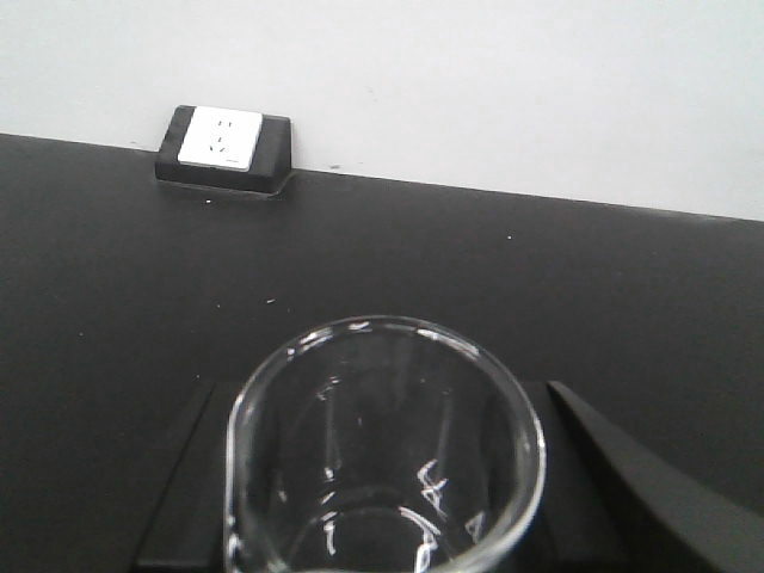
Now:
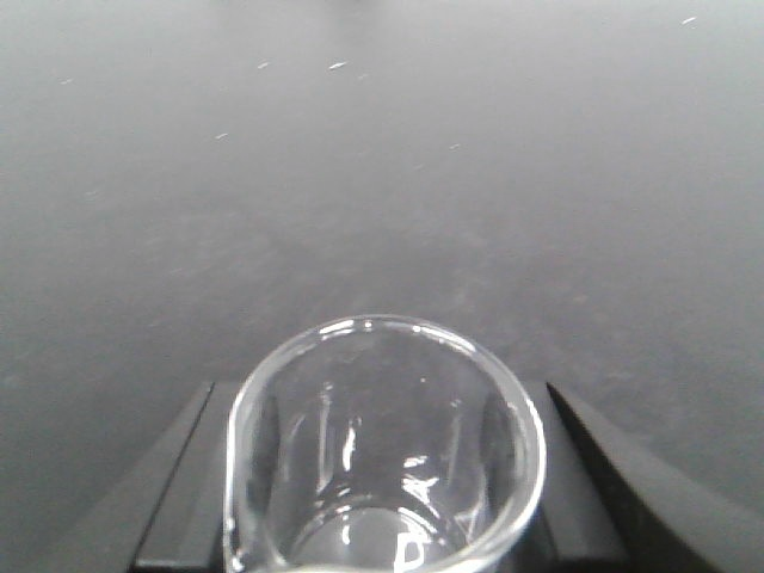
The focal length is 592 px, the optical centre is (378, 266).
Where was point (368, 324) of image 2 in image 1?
moved
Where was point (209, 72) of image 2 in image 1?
[182, 304]
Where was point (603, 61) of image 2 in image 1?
[450, 276]
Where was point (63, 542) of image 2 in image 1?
on the gripper
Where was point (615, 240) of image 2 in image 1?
hidden
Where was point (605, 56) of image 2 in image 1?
[452, 271]
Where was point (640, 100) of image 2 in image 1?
[471, 311]
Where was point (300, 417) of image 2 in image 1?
moved
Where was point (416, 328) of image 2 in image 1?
moved
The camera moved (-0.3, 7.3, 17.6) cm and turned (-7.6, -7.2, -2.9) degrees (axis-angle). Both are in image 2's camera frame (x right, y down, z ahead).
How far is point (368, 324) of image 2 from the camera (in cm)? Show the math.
Same point in image 1: it moved, so can't triangulate
Depth ≈ 11.9 cm
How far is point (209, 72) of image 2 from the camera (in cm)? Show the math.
Same point in image 1: (182, 304)
Lens distortion: small
Corrected for the turn = (182, 304) rotated by (7.6, 7.2, 2.9) degrees = (262, 218)
Parallax in y = 218 - 72 = 146 px
Pixels from centre = 218 - 266 = -48 px
Depth = (focal length · move down - pixels from centre · move ahead) / parallax = (592 · 7.3 - (-48) · 17.6) / 146 = (4321.6 - (-844.8)) / 146 = 5166.4 / 146 = 35.4 cm
